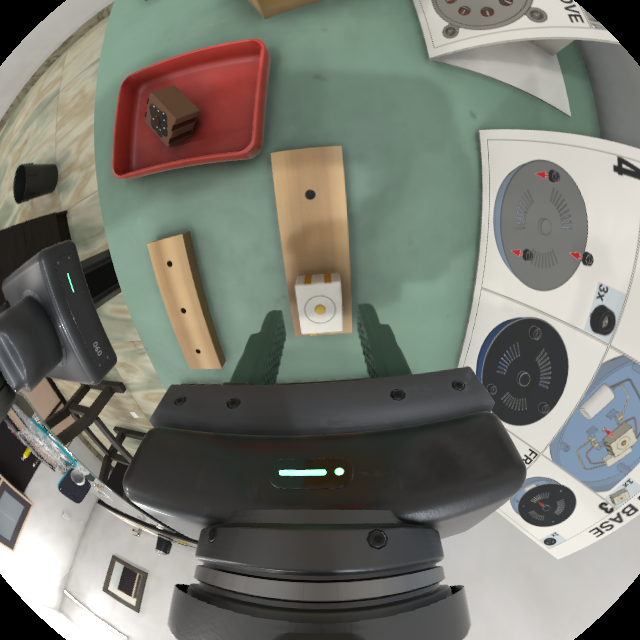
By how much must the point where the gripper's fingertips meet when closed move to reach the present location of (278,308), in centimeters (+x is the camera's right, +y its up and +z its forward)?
(-3.7, 1.0, 5.2)

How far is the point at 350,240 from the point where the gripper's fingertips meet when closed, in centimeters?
7.1

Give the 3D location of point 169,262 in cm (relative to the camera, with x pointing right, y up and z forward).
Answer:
(-13.1, 5.0, 18.3)

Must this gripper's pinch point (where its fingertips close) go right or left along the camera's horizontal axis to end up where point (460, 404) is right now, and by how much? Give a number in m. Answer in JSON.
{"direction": "right", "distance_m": 0.041}

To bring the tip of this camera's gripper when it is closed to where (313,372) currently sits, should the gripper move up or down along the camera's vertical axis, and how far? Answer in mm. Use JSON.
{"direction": "down", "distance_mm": 54}

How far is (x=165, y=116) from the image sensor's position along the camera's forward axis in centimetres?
10.3

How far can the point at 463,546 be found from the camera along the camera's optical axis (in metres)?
0.445

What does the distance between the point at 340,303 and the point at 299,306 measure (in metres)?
0.029

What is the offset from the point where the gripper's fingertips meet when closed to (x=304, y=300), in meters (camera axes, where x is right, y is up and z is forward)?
(-0.011, 0.014, 0.009)

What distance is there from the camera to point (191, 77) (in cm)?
11.1

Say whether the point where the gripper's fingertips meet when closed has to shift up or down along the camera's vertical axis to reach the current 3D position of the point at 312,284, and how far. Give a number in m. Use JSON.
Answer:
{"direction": "up", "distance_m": 0.024}

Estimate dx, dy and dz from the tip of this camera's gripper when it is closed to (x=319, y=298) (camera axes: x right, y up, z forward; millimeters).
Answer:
(-1, 15, 8)

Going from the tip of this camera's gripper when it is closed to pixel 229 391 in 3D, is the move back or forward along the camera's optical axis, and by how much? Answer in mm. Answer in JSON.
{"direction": "back", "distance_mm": 88}

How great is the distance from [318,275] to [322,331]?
4.2 cm

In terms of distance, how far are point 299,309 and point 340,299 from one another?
0.030m

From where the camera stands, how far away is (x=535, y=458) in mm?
158

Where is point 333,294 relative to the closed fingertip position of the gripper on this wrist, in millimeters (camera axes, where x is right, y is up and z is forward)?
(9, 18, 6)

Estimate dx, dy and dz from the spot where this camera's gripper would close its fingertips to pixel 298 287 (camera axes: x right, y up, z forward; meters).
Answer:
(-0.015, 0.022, 0.004)

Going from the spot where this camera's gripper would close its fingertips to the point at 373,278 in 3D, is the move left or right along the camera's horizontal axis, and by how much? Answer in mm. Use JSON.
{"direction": "right", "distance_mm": 45}

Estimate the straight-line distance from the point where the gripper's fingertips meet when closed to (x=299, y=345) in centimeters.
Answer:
7.7
